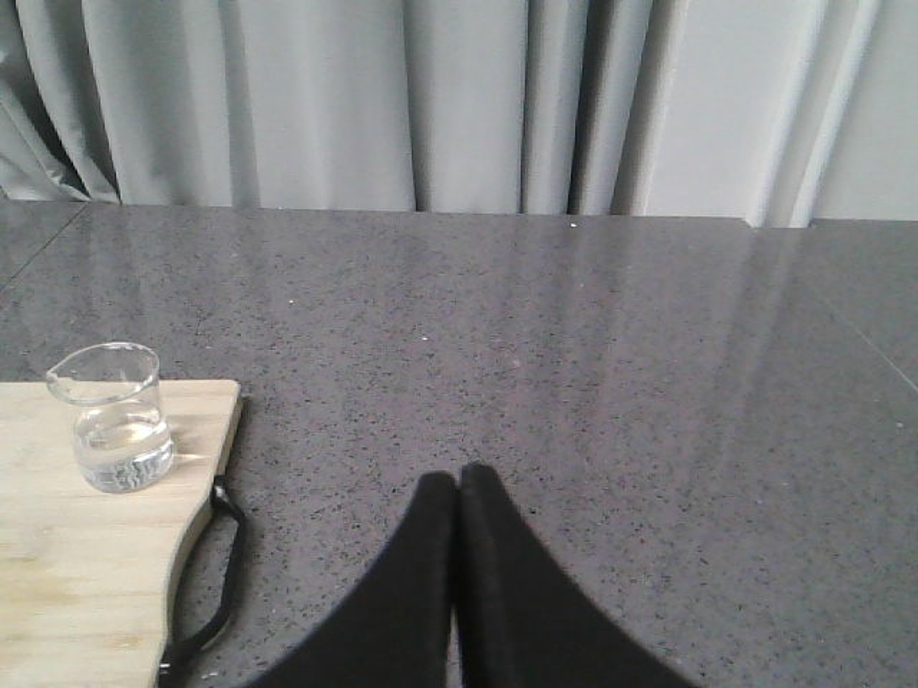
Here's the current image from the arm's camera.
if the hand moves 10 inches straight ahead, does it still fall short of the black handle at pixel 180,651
nope
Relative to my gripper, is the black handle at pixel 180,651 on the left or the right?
I'm going with left.
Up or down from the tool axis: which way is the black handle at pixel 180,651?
Shift down.
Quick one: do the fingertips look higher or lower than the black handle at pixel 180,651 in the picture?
In the picture, the fingertips appear higher than the black handle at pixel 180,651.
